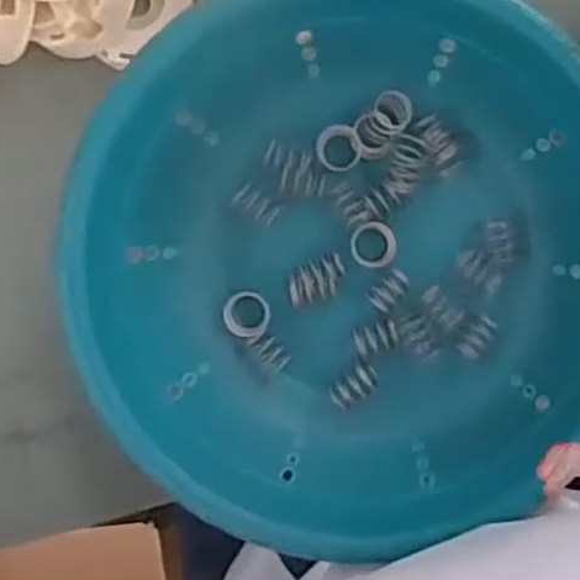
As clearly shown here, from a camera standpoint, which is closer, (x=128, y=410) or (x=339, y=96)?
(x=128, y=410)

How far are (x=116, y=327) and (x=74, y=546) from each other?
934 mm

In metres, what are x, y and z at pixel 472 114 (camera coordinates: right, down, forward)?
(0.097, -0.094, 0.457)

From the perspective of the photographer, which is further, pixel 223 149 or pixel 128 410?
pixel 223 149

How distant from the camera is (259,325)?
46.2 centimetres

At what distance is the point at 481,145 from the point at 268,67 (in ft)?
0.393

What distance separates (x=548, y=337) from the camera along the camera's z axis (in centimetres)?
44.4

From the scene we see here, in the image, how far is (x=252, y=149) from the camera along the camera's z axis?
46.5 centimetres

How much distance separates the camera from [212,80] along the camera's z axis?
0.418 meters

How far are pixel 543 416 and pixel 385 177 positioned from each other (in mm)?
145

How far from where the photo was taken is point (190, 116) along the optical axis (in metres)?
0.424

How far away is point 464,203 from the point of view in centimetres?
45.5

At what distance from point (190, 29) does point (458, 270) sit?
0.589 feet

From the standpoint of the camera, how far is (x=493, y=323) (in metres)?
0.454

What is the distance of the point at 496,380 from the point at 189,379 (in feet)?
0.521

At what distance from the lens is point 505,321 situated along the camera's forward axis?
0.455 m

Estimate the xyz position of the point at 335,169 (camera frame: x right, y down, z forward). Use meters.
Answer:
(0.024, -0.062, 0.450)

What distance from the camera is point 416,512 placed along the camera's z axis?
413 millimetres

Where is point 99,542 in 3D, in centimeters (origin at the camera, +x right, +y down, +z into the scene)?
(-26.2, 35.3, 126.5)

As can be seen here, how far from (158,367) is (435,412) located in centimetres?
14.3
